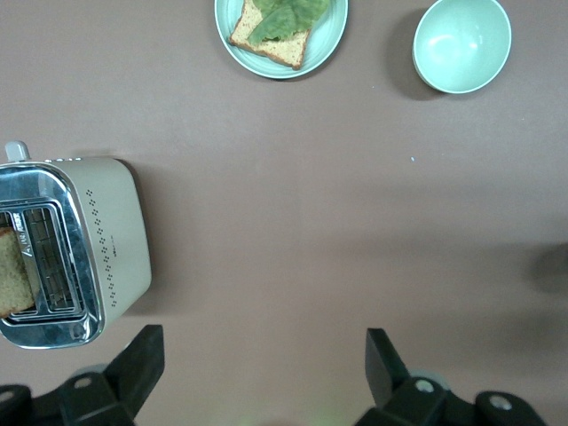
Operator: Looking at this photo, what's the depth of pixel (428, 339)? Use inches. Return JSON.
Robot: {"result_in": 25}
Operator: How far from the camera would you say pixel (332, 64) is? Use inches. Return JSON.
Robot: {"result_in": 21}
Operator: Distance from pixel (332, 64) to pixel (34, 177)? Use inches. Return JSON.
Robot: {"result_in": 18}
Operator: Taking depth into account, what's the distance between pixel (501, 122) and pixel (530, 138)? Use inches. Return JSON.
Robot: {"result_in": 2}
